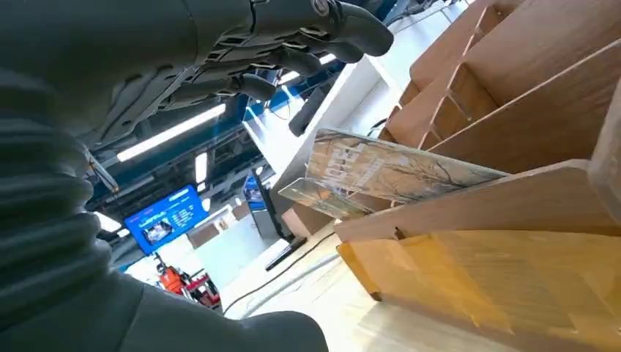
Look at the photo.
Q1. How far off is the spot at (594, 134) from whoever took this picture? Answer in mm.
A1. 94 millimeters

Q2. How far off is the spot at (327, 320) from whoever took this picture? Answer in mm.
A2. 293 millimeters

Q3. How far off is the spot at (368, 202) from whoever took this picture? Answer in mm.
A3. 182 millimeters

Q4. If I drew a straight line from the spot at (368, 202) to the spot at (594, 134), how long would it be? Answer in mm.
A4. 105 millimeters

